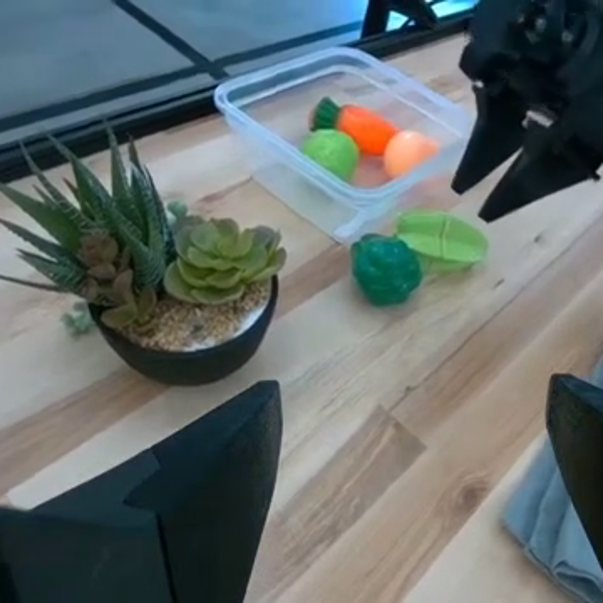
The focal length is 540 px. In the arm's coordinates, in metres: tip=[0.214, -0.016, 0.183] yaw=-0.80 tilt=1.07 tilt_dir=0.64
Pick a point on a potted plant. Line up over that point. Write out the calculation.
Potted plant: at (173, 277)
Where the gripper would land: below the picture
Error right in the picture: about -0.082 m
Error up in the picture: about 0.140 m
Picture right, in the arm's axes = (cos(yaw), sin(yaw)) = (cos(-0.80), sin(-0.80)) = (0.697, -0.717)
Picture up, in the arm's axes = (-sin(yaw), cos(yaw)) = (0.717, 0.697)
Move = error right * picture right + error up * picture up = -0.082 * (0.697, -0.717) + 0.140 * (0.717, 0.697) = (0.043, 0.156) m
Target = tip + move = (0.214, -0.016) + (0.043, 0.156) = (0.257, 0.140) m
Length of the move = sqrt(0.043^2 + 0.156^2) = 0.162 m
Lined up to begin with (within 0.02 m)? 0.162 >= 0.02, so no
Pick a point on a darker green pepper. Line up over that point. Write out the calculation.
Darker green pepper: at (387, 273)
Where the gripper would land: below the picture
Error right in the picture: about 0.047 m
Error up in the picture: about 0.202 m
Picture right, in the arm's axes = (cos(yaw), sin(yaw)) = (cos(-0.80), sin(-0.80)) = (0.697, -0.717)
Picture up, in the arm's axes = (-sin(yaw), cos(yaw)) = (0.717, 0.697)
Move = error right * picture right + error up * picture up = 0.047 * (0.697, -0.717) + 0.202 * (0.717, 0.697) = (0.178, 0.107) m
Target = tip + move = (0.214, -0.016) + (0.178, 0.107) = (0.392, 0.091) m
Length of the move = sqrt(0.178^2 + 0.107^2) = 0.208 m
Lined up to begin with (within 0.02 m)? 0.208 >= 0.02, so no
